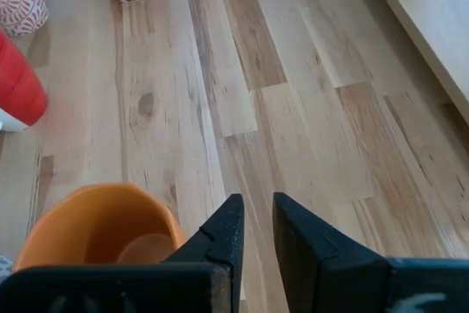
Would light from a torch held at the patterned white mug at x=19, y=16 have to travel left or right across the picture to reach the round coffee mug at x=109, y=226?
right
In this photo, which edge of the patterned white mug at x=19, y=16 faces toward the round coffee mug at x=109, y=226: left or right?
right
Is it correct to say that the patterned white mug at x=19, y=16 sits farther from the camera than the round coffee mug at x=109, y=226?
yes
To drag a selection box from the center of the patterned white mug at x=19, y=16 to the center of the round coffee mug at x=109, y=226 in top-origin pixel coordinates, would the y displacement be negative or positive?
positive
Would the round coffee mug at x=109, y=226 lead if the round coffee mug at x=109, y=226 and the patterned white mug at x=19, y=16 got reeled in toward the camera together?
yes
